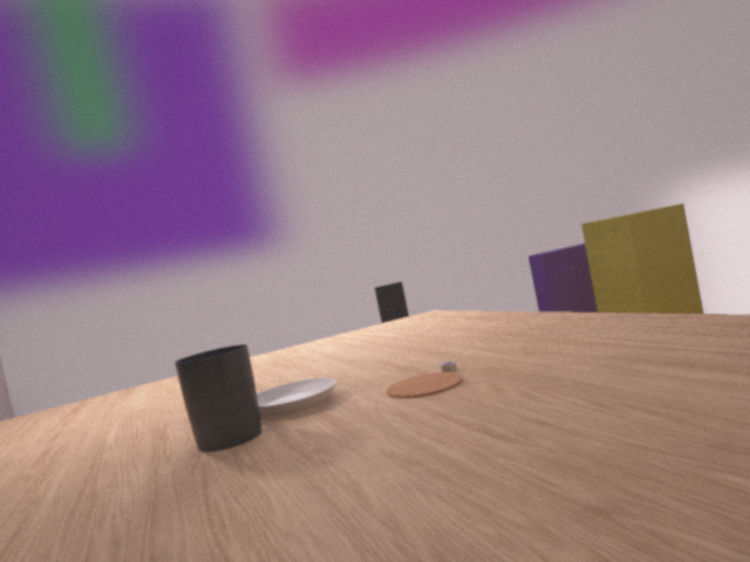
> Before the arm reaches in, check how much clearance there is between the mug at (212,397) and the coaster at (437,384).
15.1 centimetres.
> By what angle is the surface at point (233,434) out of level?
85 deg.
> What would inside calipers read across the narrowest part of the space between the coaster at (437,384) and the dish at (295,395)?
7.1 centimetres.
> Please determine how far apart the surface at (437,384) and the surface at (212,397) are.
25.5 centimetres.
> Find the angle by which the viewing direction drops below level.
2 deg.
